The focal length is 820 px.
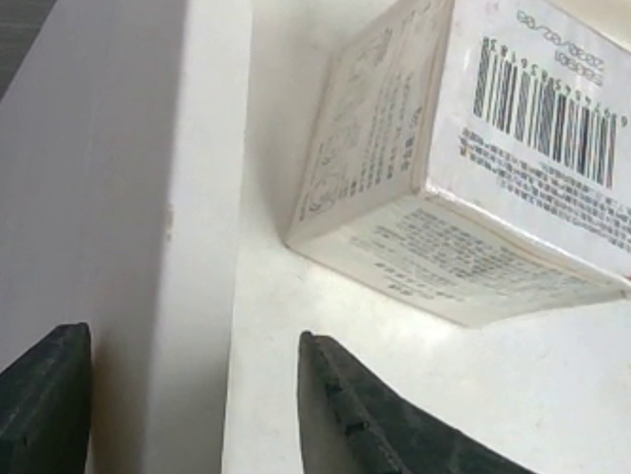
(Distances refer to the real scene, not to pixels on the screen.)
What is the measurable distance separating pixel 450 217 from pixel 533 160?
0.021 metres

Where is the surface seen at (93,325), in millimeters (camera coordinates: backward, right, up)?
(-140, -39, -15)

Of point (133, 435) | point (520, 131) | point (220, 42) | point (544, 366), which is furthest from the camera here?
point (544, 366)

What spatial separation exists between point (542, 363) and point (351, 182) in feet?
0.286

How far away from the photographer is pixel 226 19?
145 mm

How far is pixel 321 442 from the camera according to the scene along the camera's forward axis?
0.114 meters

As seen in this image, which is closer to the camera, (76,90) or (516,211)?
(516,211)

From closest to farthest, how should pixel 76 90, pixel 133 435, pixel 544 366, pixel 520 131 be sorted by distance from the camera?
pixel 133 435 → pixel 520 131 → pixel 76 90 → pixel 544 366

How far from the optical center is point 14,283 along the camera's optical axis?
0.662ft

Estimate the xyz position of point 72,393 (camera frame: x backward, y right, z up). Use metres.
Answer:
(-0.118, -0.036, -0.023)

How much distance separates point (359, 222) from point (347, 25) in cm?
6.6

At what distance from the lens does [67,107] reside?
0.194 metres

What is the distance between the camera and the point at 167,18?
14.8cm

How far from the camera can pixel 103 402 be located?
0.421 feet

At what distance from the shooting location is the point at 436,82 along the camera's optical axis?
0.515ft

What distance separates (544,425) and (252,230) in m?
0.097

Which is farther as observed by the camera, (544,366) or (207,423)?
(544,366)

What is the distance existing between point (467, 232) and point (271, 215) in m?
0.044

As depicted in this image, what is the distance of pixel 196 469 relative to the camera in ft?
0.386

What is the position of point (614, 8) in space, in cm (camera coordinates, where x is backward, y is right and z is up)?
(-25.7, 8.8, 6.8)

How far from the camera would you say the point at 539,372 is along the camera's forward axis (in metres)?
0.222

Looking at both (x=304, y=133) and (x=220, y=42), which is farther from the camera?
(x=304, y=133)

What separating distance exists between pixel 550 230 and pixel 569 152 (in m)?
0.018
